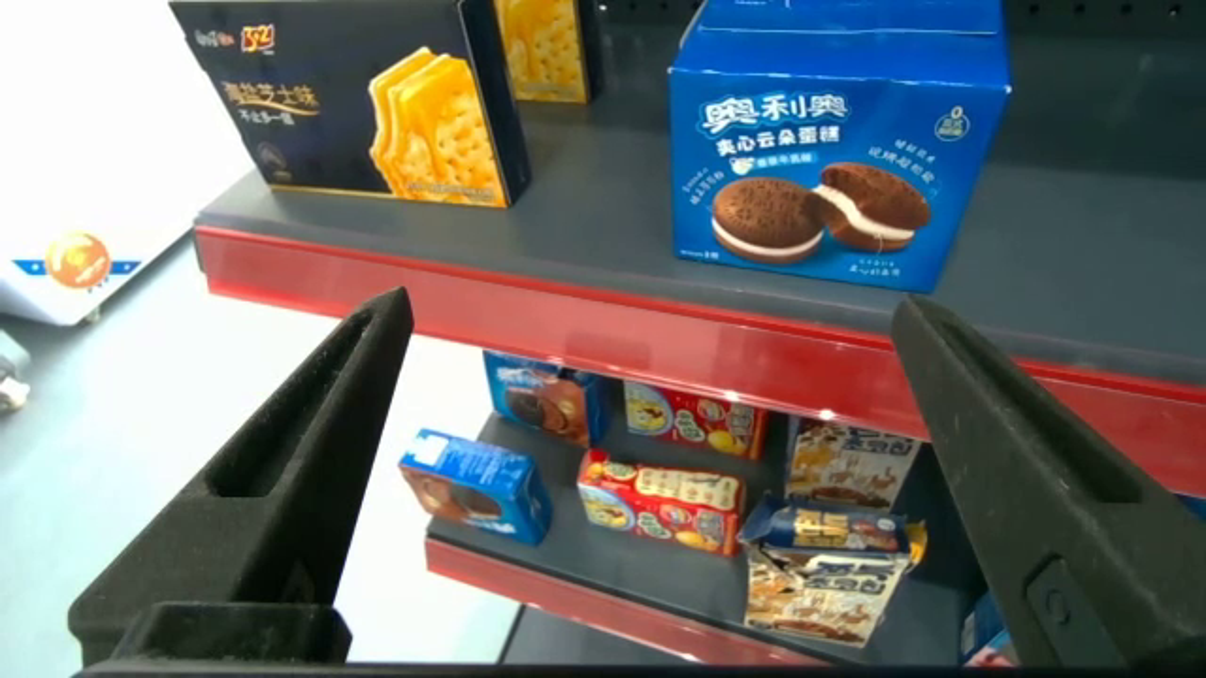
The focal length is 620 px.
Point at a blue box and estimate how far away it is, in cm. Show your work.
Position in the image: (839, 95)
Endpoints: (673, 145), (988, 145)
Size in the image = 988 − 673 = 315 px
Real size ≈ 11.1 cm
Depth = focal length × real size ÷ size in the image = 620 × 11.1 ÷ 315 = 21.8 cm
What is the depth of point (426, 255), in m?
0.322
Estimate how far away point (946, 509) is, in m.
0.606
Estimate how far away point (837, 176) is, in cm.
23.5
